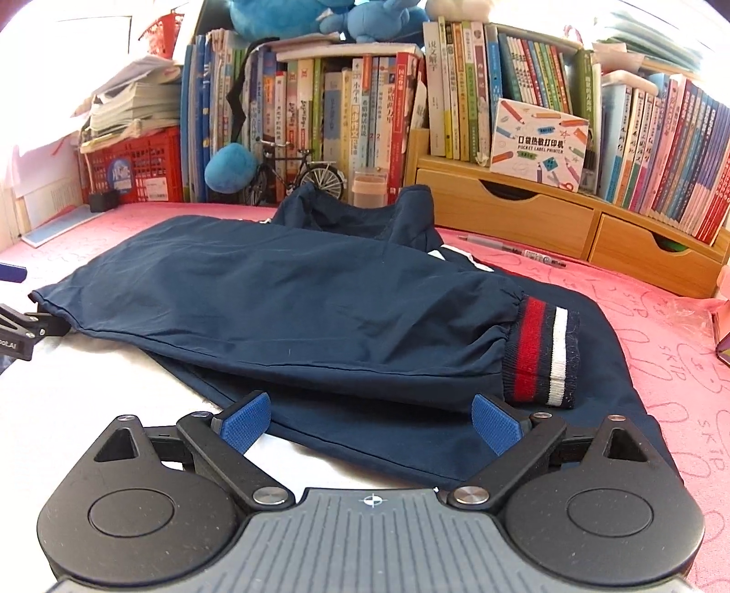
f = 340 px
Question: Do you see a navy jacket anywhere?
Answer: Yes.

